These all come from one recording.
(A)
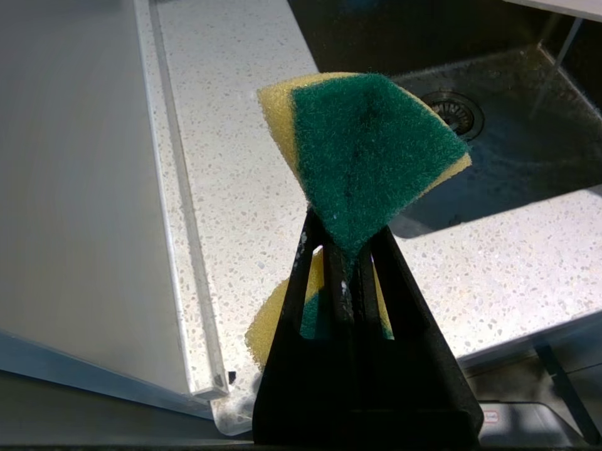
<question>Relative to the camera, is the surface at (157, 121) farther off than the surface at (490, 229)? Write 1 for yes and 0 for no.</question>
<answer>1</answer>
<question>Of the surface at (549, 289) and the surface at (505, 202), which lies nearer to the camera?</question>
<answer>the surface at (549, 289)</answer>
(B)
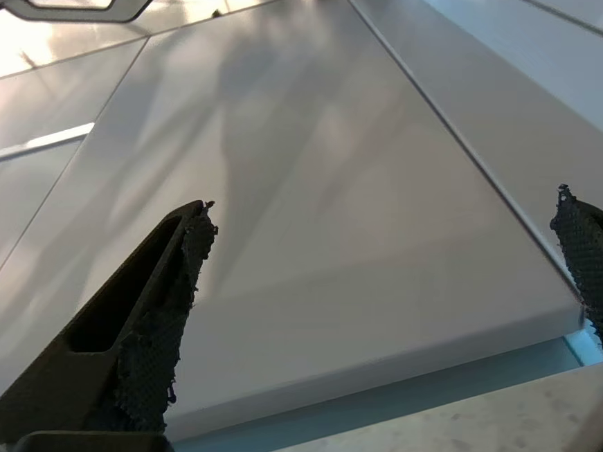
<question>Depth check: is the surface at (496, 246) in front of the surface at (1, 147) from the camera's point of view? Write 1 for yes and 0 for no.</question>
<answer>1</answer>
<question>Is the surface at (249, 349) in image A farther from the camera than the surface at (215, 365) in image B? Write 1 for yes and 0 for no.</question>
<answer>1</answer>
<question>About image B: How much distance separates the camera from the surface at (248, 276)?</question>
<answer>25.8 cm</answer>
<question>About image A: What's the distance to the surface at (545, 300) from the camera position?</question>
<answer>30.3 cm</answer>
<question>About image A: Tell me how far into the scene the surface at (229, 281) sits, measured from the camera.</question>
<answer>32.8 cm</answer>
